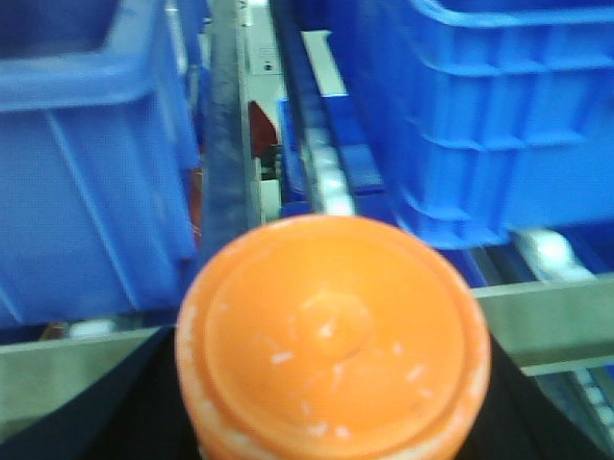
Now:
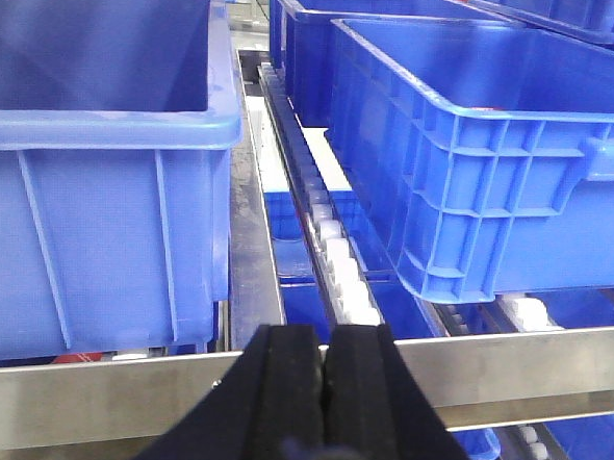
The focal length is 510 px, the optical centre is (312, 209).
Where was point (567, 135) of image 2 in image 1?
[595, 39]
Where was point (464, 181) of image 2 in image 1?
[463, 107]
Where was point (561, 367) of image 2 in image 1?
[580, 316]
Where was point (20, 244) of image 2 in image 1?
out of view
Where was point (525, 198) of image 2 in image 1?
[542, 122]
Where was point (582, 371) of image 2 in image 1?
[606, 317]
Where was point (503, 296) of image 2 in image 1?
[518, 232]
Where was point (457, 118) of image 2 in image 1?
[448, 28]
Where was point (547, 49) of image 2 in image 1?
out of view
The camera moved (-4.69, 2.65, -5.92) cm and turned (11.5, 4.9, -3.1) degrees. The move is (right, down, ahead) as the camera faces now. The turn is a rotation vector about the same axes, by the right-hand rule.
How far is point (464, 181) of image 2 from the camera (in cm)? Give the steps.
Match in image 1: (463, 107)
Lens distortion: small
With the camera's turn undone = (463, 107) rotated by (-11.5, -4.9, 3.1) degrees = (417, 219)
Disparity in x = 417 − 464 = -47 px
Pixels from centre = 417 − 312 = 105 px
Depth = (focal length × move right − pixels from centre × move ahead) ÷ disparity = (510 × (-4.69) − 105 × (-5.92)) ÷ (-47) = (-2391.9 − (-621.6)) ÷ (-47) = -1770.3 ÷ (-47) = 37.7 cm
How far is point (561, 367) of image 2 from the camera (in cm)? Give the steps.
Match in image 1: (580, 316)
Lens distortion: small
With the camera's turn undone = (580, 316) rotated by (-11.5, -4.9, 3.1) degrees = (533, 436)
Disparity in y = 436 − 367 = 69 px
Pixels from centre = 436 − 209 = 227 px
Depth = (focal length × move down − pixels from centre × move ahead) ÷ disparity = (510 × 2.65 − 227 × (-5.92)) ÷ 69 = (1351.5 − (-1343.84)) ÷ 69 = 2695.34 ÷ 69 = 39.1 cm
